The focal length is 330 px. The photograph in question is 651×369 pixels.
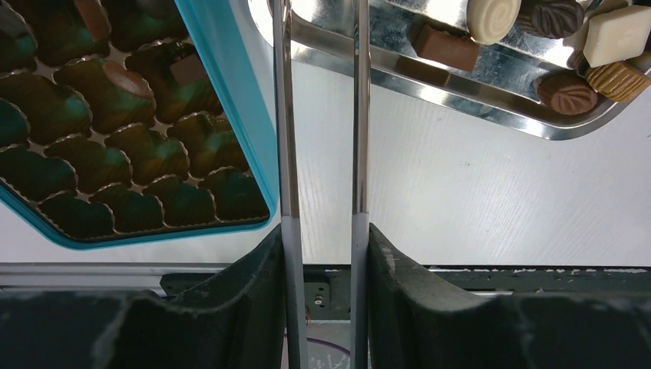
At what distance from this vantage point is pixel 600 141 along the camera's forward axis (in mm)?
256

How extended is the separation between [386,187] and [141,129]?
19.3 centimetres

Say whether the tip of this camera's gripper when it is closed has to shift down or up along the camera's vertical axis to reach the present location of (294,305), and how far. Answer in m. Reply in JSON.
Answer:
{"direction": "down", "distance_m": 0.023}

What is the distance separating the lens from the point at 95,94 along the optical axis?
0.20 meters

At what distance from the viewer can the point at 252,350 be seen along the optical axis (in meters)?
0.07

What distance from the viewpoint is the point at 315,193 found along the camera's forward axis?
0.30 metres

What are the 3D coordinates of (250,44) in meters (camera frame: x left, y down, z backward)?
(0.051, -0.090, -0.211)

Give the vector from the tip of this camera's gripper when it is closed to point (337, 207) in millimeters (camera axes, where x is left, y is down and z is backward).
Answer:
(-8, 2, -161)

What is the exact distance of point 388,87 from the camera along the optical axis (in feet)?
0.72

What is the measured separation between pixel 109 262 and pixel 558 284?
525 mm

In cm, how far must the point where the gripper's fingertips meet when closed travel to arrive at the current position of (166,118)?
12.0

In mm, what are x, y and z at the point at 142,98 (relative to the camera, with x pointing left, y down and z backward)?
(116, -53, -203)

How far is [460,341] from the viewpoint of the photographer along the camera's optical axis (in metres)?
0.04

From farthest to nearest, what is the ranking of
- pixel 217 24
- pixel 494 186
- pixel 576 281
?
pixel 576 281 → pixel 494 186 → pixel 217 24

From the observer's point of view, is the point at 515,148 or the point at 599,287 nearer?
the point at 515,148

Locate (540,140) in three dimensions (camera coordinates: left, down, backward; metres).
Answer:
(-0.163, -0.035, -0.256)

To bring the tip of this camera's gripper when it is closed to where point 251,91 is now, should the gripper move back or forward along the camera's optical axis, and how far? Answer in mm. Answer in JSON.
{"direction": "forward", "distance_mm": 64}

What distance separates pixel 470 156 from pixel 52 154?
11.75 inches

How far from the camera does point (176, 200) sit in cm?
25.3

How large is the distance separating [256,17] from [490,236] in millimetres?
291

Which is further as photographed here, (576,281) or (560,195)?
(576,281)

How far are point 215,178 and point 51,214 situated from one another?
5.14 inches

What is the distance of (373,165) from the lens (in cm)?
27.6

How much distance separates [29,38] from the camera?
182 millimetres

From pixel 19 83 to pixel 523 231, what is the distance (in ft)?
1.35

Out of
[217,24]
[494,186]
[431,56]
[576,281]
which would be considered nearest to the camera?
[217,24]

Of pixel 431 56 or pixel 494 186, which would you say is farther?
pixel 494 186
